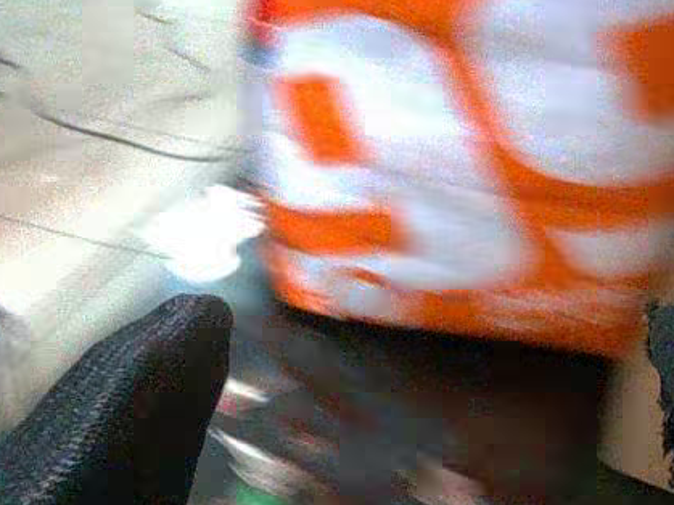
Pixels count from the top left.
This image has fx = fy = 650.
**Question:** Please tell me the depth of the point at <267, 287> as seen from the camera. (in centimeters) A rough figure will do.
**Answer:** 49 centimeters

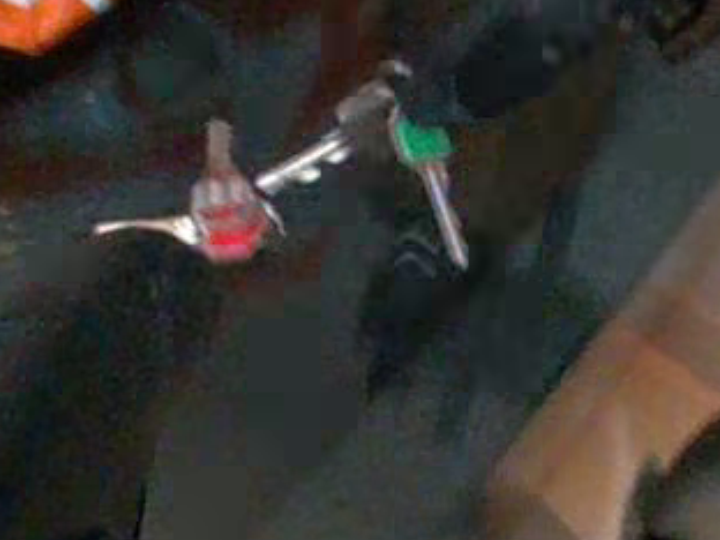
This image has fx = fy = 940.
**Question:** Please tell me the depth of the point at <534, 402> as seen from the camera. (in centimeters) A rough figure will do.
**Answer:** 24 centimeters

